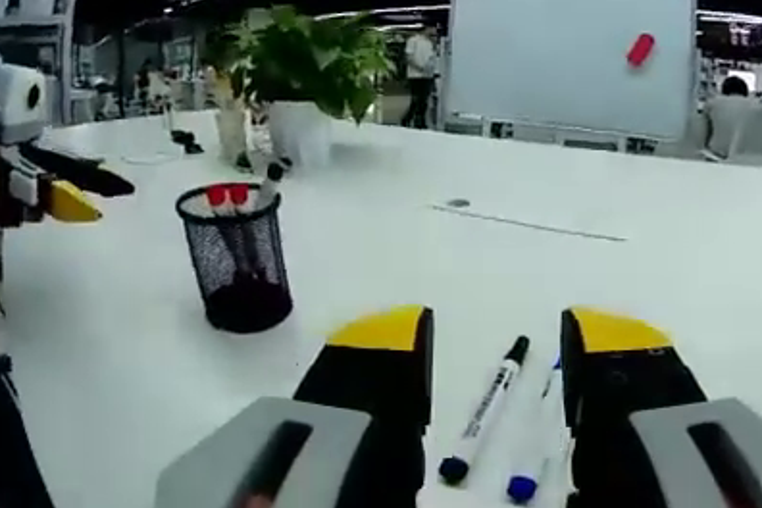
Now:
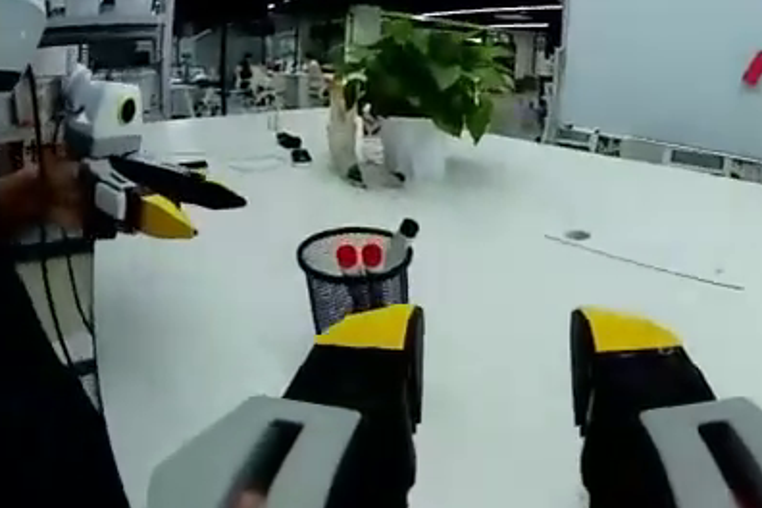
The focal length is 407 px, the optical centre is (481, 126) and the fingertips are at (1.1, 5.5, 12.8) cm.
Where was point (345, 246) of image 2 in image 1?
[216, 186]
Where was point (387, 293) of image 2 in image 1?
[258, 236]
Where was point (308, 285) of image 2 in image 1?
[189, 234]
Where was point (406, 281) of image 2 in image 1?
[277, 225]
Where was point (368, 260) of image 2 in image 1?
[236, 199]
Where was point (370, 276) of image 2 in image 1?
[240, 217]
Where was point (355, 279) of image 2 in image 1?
[227, 223]
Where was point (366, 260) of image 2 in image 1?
[234, 199]
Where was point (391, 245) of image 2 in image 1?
[260, 191]
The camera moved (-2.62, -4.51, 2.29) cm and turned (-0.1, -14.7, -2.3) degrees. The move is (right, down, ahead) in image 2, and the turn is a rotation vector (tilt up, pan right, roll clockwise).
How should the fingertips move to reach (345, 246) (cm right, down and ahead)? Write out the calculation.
In image 1: (216, 186)
Lens distortion: large, but it has little effect on this depth
Corrected for the turn = (216, 186) rotated by (0.1, 14.7, 2.3) degrees = (344, 171)
Shift in y = 171 - 246 = -75 px
Pixels from centre = 171 - 126 = 45 px
Depth = (focal length * move down - pixels from centre * move ahead) / shift = (407 * (-4.51) - 45 * 2.29) / (-75) = (-1835.57 - 103.05) / (-75) = -1938.62 / (-75) = 25.8 cm
Right of the camera: about -9.4 cm
Down from the camera: about 8.3 cm
From the fingertips = (right, down, depth) - fingertips = (-9.4, 8.3, 25.8) - (1.1, 5.5, 12.8) = (-10.5, 2.8, 13.0) cm
Between the fingers? no
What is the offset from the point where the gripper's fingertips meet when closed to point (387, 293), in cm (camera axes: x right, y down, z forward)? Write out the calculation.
In image 1: (258, 236)
Lens distortion: large, but it has little effect on this depth
Corrected for the turn = (258, 236) rotated by (0.1, 14.7, 2.3) degrees = (376, 218)
Shift in y = 218 - 293 = -75 px
Pixels from centre = 218 - 126 = 92 px
Depth = (focal length * move down - pixels from centre * move ahead) / shift = (407 * (-4.51) - 92 * 2.29) / (-75) = (-1835.57 - 210.68) / (-75) = -2046.25 / (-75) = 27.3 cm
Right of the camera: about -6.8 cm
Down from the camera: about 12.2 cm
From the fingertips = (right, down, depth) - fingertips = (-6.8, 12.2, 27.3) - (1.1, 5.5, 12.8) = (-7.9, 6.7, 14.5) cm
Between the fingers? no
